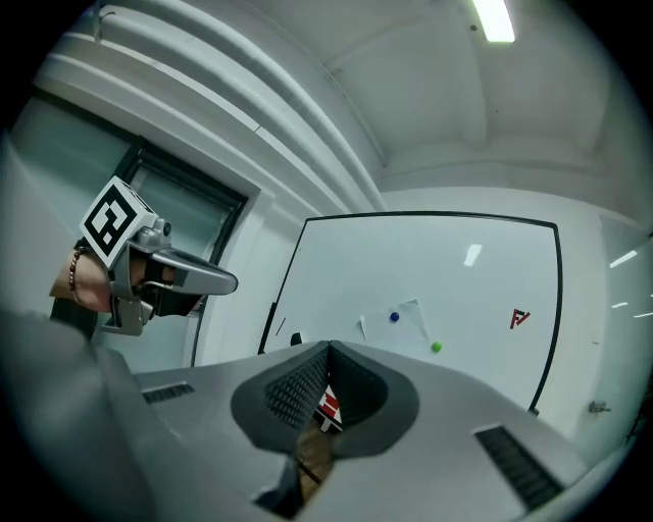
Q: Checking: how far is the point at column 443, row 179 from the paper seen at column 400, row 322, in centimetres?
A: 166.0 centimetres.
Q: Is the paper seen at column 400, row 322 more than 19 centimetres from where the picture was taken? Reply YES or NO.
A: YES.
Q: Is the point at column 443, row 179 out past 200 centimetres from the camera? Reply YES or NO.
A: NO.
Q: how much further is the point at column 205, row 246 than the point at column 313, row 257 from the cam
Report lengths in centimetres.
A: 14.0 centimetres.
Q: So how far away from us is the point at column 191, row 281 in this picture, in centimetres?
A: 12.7 centimetres.
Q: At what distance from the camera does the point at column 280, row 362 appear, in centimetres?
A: 6.9 centimetres.
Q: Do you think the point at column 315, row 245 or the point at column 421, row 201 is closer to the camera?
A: The point at column 315, row 245.
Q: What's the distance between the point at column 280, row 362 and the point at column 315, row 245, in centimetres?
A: 79.0 centimetres.
